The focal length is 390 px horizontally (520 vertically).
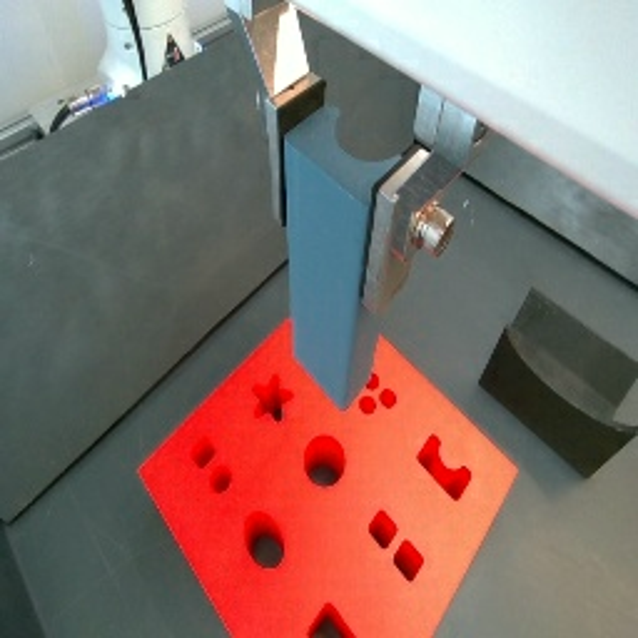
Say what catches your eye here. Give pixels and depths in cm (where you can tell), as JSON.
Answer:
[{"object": "tabletop", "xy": [100, 539], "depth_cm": 34.8}, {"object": "red block", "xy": [337, 477]}, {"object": "star", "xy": [270, 397], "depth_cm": 37.8}, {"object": "dark fixture", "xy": [569, 377], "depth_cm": 42.8}]

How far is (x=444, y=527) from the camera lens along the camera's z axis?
0.306 m

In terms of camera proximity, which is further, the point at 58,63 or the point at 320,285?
the point at 58,63

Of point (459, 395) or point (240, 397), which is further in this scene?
point (459, 395)

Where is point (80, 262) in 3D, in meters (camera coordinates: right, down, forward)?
(-0.218, -0.042, 0.366)

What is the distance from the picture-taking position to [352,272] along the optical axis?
0.449ft

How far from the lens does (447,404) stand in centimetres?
35.6

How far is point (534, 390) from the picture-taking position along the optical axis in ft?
1.223

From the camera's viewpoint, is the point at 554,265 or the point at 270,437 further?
the point at 554,265

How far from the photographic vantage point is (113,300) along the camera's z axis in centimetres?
38.8

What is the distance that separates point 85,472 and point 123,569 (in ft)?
0.283

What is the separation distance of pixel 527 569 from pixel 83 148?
1.614 ft

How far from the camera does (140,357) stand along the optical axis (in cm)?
40.7

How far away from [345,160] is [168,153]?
13.65 inches

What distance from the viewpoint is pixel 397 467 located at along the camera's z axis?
0.329m

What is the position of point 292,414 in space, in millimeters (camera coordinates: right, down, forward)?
(-17, 63, 351)

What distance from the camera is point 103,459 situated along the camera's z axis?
383mm

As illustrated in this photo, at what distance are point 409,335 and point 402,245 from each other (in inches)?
13.85
